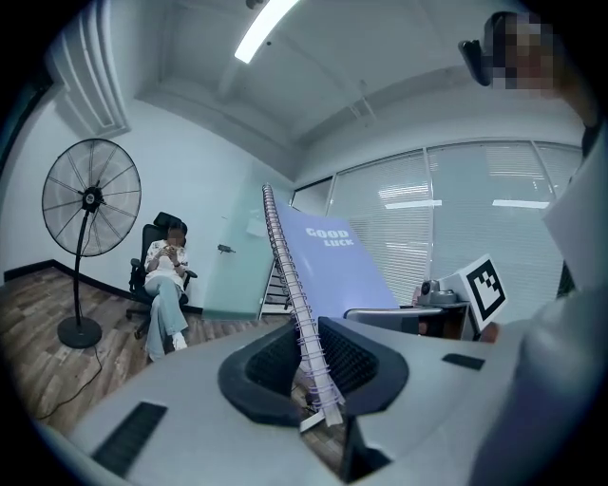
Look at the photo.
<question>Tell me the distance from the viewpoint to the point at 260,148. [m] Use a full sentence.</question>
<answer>Seen from the camera, the point at 260,148 lies at a depth of 2.021 m.</answer>
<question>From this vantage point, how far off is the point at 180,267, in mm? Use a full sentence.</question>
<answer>The camera is separated from the point at 180,267 by 1170 mm.</answer>
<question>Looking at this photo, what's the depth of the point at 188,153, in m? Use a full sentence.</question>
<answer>In camera coordinates, the point at 188,153 has a depth of 1.362 m.</answer>
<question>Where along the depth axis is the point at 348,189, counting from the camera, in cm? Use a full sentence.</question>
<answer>The camera sees the point at 348,189 at a depth of 154.4 cm.</answer>
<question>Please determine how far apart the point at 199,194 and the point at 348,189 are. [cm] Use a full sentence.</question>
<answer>The direct distance between the point at 199,194 and the point at 348,189 works out to 183.8 cm.</answer>
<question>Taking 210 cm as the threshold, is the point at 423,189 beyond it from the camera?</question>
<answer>no</answer>
